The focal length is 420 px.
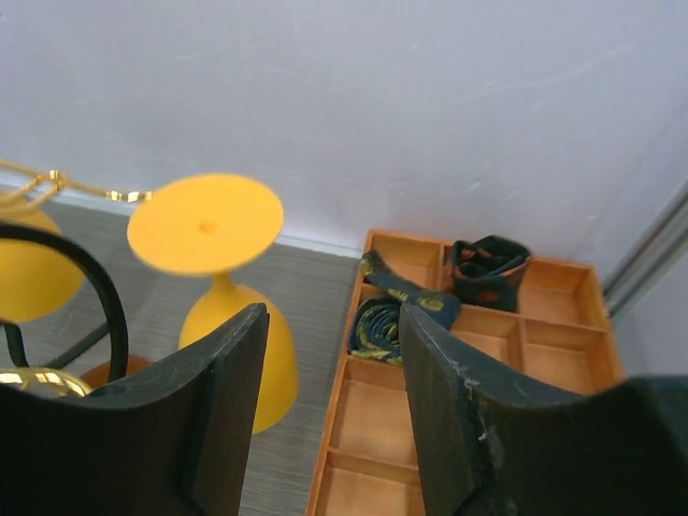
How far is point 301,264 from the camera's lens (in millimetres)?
527

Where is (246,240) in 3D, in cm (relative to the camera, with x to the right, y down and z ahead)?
(-4.2, -1.0, 19.6)

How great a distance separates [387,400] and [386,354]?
0.193 ft

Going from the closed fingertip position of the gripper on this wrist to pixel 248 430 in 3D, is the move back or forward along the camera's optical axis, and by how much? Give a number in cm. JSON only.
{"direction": "back", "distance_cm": 2.9}

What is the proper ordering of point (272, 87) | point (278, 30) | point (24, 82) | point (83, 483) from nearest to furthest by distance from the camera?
point (83, 483), point (278, 30), point (272, 87), point (24, 82)

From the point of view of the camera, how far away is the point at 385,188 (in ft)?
1.575

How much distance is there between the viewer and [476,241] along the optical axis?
505 millimetres

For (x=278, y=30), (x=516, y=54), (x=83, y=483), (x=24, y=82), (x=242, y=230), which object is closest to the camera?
(x=83, y=483)

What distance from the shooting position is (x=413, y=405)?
124mm

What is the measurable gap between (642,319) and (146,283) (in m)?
0.566

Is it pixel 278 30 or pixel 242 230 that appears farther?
pixel 278 30

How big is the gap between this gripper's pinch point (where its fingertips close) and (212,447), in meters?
0.070

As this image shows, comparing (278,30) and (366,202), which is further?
(366,202)

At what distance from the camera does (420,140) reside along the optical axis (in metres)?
0.425

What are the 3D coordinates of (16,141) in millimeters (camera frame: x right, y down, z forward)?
(-427, -161, 555)

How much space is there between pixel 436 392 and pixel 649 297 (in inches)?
18.92

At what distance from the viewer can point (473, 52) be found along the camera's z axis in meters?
0.353

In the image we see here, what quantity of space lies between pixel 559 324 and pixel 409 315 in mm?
362

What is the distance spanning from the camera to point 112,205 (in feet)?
1.931

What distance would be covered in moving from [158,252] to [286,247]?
0.356 meters

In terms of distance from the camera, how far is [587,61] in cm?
33.9

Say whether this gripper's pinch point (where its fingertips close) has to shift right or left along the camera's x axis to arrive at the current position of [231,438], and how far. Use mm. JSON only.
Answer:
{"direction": "left", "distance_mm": 24}

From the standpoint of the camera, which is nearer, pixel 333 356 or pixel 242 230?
pixel 242 230

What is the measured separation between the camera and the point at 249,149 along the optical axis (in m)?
0.483

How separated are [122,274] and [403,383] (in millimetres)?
356

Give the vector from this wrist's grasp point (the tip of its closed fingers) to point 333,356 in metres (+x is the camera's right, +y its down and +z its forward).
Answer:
(-0.002, 0.081, 0.295)

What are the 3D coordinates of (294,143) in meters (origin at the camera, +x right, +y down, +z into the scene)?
(-0.048, -0.131, 0.463)
